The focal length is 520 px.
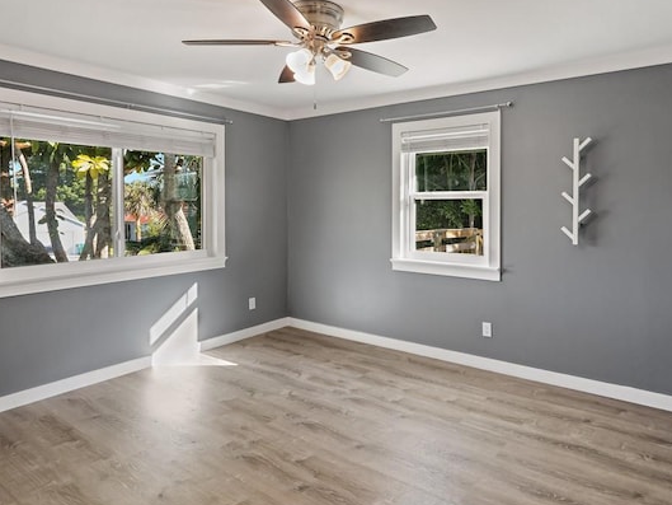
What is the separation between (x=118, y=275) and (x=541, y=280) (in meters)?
3.29

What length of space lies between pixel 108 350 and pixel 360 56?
9.68ft

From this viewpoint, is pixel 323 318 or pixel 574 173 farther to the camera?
pixel 323 318

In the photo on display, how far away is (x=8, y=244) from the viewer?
3.68m

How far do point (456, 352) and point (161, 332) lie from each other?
2524 mm

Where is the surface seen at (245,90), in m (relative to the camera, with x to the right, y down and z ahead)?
(-0.78, -1.40, 4.62)

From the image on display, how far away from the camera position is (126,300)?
4.29 meters

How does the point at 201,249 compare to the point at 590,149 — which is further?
the point at 201,249

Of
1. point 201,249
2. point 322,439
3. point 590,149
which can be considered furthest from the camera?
point 201,249

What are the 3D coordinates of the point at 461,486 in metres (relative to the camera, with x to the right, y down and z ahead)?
(0.61, 1.14, 2.53)

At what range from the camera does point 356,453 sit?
290cm

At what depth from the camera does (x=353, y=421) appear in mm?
3324

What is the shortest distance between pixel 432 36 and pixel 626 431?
2648 mm

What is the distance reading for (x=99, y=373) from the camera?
4102mm

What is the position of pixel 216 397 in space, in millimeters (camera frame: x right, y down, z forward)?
(-841, 1024, 3762)

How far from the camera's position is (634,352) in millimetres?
3499

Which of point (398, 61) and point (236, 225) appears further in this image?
point (236, 225)

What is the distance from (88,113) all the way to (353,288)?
2.72m

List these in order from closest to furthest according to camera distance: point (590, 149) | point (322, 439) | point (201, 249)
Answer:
point (322, 439) < point (590, 149) < point (201, 249)

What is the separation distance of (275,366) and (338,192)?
6.07 feet

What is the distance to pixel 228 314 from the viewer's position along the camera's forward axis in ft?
16.9

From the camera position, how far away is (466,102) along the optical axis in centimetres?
430

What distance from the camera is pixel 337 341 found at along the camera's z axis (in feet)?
17.0
